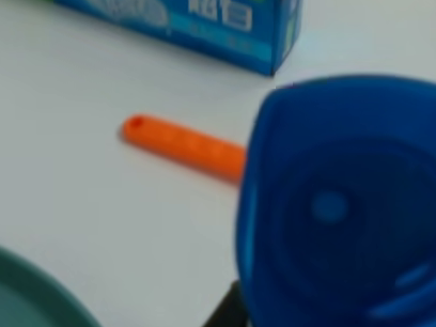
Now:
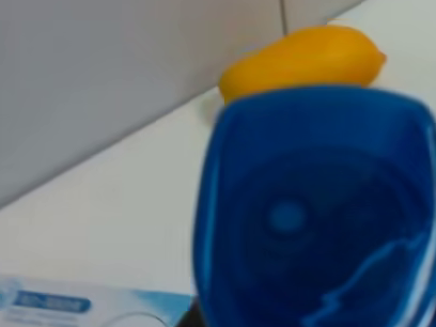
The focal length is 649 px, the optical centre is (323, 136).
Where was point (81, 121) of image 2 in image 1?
out of view
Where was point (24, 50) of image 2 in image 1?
out of view
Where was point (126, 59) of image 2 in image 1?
out of view
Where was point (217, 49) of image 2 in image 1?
out of view
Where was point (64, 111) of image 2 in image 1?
out of view
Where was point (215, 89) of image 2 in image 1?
out of view
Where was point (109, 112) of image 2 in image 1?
out of view
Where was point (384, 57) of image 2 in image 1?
out of view
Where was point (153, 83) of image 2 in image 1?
out of view
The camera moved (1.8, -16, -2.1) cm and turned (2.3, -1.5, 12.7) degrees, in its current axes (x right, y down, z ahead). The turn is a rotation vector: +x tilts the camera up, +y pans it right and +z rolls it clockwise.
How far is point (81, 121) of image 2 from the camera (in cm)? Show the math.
Match in image 1: out of view, so can't triangulate
Estimated depth ≈ 45.0 cm
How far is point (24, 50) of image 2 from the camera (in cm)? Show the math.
Match in image 1: out of view, so can't triangulate
Estimated depth ≈ 39.0 cm
